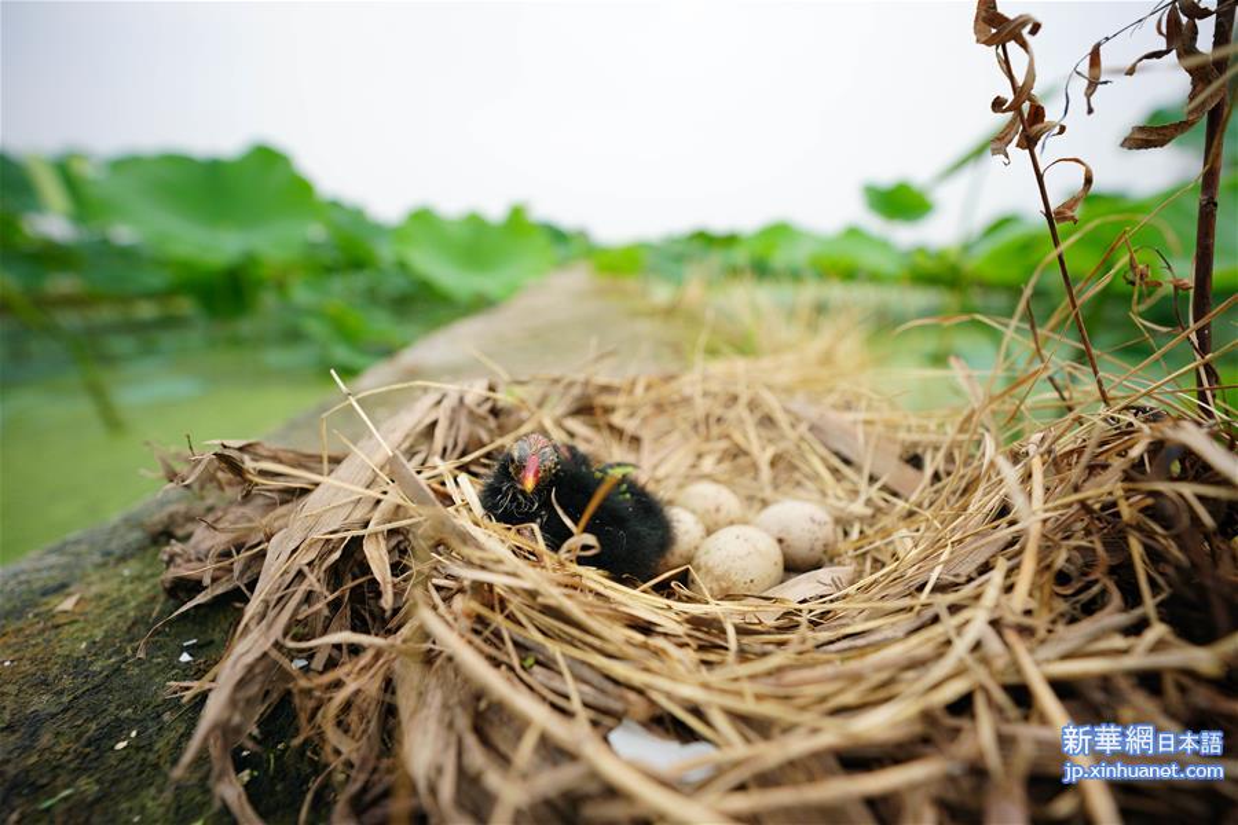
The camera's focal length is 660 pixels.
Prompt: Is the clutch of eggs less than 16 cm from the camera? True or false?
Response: False

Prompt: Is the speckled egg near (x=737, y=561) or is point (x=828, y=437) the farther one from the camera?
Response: Point (x=828, y=437)

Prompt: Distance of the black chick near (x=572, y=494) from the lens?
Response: 28.2 cm

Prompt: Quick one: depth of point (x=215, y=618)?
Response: 22.9 cm

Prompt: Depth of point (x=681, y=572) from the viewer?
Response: 29.3 cm

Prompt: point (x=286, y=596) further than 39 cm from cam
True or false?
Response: False

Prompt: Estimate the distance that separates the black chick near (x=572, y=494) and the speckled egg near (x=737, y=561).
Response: 7.4 cm

